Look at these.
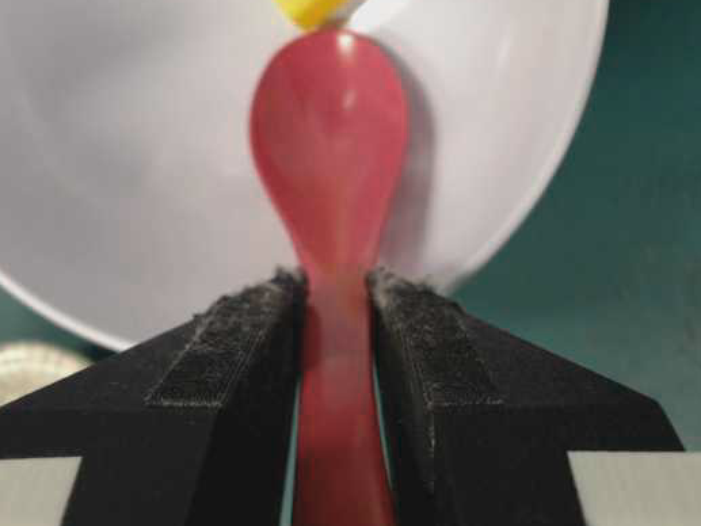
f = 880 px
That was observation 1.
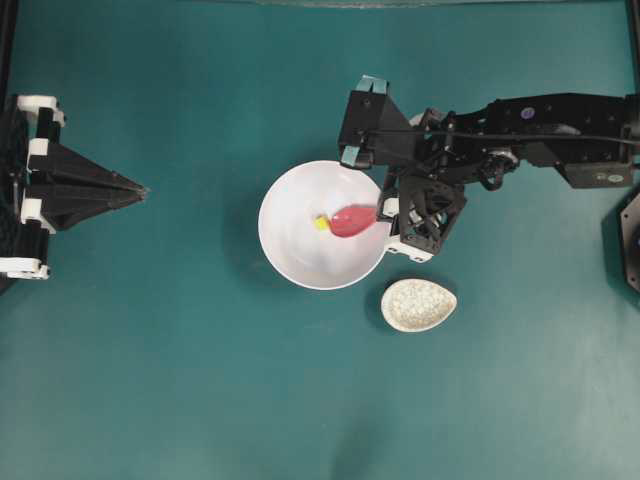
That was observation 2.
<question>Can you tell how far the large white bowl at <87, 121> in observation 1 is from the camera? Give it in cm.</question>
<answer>21.8</answer>
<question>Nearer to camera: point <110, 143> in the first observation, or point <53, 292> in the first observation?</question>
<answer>point <53, 292> in the first observation</answer>
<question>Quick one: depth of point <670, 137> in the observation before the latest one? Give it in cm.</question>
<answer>23.0</answer>
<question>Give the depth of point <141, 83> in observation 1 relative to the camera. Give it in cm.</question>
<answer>22.3</answer>
